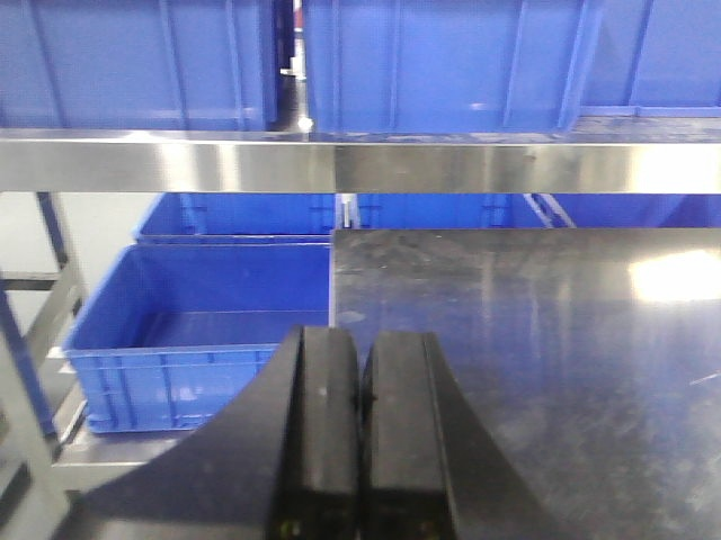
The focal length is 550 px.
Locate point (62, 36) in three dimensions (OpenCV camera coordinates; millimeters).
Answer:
(-293, -215, 574)

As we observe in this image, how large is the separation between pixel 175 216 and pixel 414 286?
3.371 feet

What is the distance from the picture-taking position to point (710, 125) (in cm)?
68.2

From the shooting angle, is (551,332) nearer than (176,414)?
Yes

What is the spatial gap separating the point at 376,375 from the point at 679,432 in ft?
1.221

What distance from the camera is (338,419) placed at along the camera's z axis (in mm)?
91

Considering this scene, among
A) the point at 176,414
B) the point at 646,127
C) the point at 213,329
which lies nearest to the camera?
the point at 646,127

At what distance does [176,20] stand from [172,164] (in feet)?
0.484

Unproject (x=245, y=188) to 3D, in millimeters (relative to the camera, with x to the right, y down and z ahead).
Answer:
(-114, -64, 613)

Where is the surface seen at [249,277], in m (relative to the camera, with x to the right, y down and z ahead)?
(-0.207, 0.066, 1.170)

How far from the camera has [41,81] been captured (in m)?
0.593

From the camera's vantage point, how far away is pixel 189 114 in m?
0.630

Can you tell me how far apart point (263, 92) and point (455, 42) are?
8.61 inches

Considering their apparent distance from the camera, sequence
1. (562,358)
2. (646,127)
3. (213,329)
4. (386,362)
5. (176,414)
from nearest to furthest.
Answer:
(386,362), (562,358), (646,127), (176,414), (213,329)

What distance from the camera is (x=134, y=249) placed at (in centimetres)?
111.1

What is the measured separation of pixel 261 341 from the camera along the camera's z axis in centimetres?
112.3

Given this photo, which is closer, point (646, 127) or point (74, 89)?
point (74, 89)

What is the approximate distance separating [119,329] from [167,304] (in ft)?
0.536

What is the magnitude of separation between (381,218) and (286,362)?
3.346ft

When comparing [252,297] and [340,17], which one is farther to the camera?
[252,297]

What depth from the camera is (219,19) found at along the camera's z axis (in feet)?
1.893

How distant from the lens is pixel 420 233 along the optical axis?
0.606 meters

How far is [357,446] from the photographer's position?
0.087 m
